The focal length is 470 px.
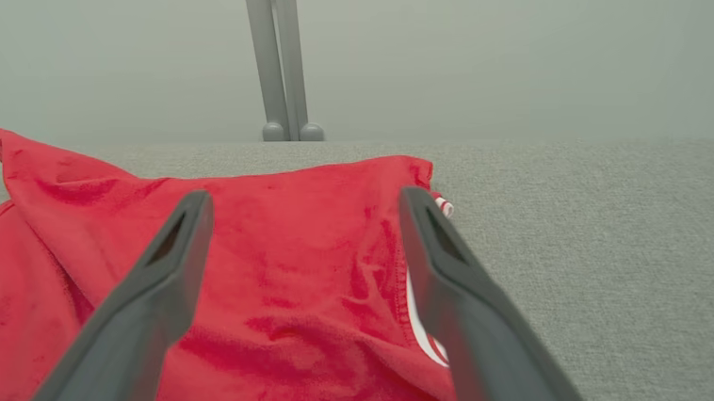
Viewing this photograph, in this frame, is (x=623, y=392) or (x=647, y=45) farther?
(x=647, y=45)

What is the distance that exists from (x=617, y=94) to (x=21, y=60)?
995 mm

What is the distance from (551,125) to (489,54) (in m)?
0.157

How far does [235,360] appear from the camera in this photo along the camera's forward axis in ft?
0.800

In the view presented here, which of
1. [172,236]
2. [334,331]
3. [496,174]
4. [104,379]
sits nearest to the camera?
[104,379]

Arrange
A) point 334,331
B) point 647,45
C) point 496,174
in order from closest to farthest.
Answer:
point 334,331 → point 496,174 → point 647,45

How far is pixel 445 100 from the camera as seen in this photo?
747 millimetres

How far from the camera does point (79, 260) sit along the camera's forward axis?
0.285 m

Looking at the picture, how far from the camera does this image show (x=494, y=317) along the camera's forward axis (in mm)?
81

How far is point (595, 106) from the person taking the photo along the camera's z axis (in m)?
0.741

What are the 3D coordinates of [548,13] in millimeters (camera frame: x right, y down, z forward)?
(263, -259, 663)

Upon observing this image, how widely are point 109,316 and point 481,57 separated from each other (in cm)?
71.0

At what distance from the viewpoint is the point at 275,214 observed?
0.328m

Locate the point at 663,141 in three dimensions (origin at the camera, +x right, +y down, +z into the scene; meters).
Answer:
(0.276, -0.054, 0.456)

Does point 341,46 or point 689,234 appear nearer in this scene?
point 689,234

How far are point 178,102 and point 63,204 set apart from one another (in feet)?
1.559

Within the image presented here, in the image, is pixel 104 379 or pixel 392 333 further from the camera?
pixel 392 333

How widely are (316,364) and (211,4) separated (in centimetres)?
62.9

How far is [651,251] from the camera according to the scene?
32.4 cm

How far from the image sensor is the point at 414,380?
0.715 ft

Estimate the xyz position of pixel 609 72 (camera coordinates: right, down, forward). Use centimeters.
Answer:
(36.1, -18.6, 70.8)

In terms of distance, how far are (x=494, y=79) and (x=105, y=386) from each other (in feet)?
2.409

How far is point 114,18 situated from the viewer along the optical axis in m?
0.701
